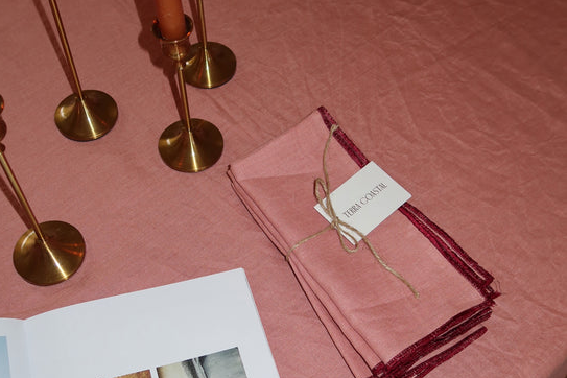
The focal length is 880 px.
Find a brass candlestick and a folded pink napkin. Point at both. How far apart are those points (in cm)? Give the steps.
Brass candlestick: pixel (83, 102), depth ≈ 75.4 cm
Folded pink napkin: pixel (363, 273), depth ≈ 65.1 cm
Offset in the image plane ≈ 26.4 cm
Depth offset = 75.4 - 65.1 = 10.3 cm
Total distance = √(offset in the image plane² + depth offset²) = √(26.4² + 10.3²) = 28.3 cm
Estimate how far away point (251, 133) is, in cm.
75.1
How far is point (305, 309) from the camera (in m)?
0.665
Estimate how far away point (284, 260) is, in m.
0.685
